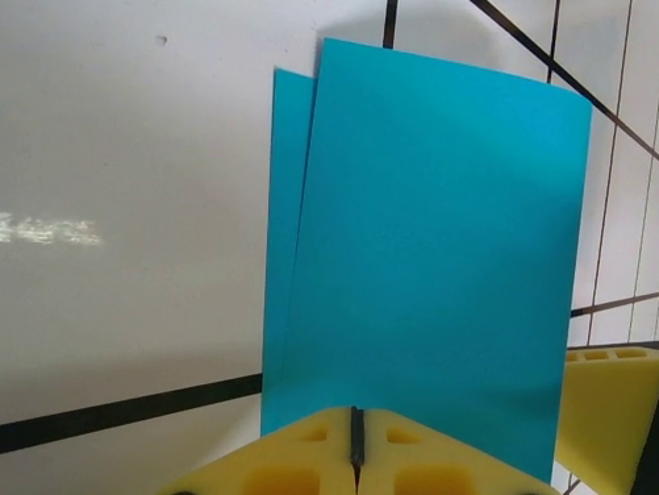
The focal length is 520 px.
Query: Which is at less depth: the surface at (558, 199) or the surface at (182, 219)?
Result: The surface at (182, 219) is nearer the lens.
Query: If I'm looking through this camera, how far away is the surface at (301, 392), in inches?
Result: Approximately 4.3 inches.
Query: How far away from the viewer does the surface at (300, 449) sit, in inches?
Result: 3.0 inches, roughly.
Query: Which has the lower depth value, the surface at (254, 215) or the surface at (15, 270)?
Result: The surface at (15, 270) is nearer.
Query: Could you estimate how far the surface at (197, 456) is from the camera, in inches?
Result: Around 3.7 inches.
